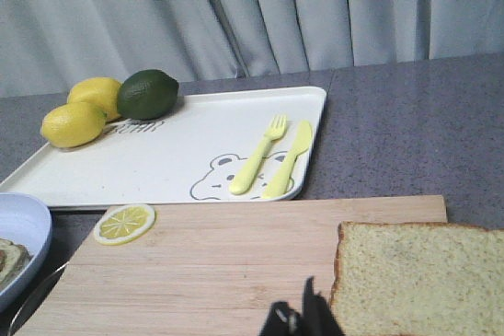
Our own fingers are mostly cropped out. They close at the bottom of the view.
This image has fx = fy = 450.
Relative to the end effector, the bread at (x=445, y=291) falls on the right.
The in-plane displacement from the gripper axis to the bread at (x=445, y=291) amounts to 96mm to the right and 79mm down.
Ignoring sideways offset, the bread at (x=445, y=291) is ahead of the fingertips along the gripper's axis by 153mm.
